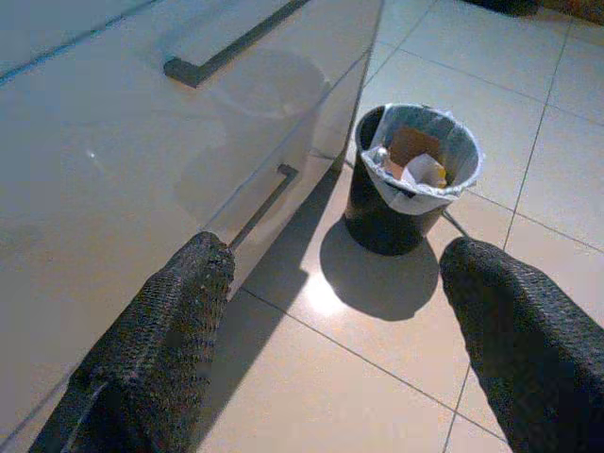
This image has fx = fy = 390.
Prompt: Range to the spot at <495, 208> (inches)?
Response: 38.9 in

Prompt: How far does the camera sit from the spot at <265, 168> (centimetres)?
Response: 54.9 cm

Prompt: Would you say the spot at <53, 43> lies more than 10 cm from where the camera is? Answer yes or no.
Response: yes

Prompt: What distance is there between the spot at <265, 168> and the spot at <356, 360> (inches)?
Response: 17.4 in

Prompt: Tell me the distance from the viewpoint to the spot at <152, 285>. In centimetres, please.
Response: 7.5 cm

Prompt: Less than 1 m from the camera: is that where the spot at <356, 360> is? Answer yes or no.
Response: yes

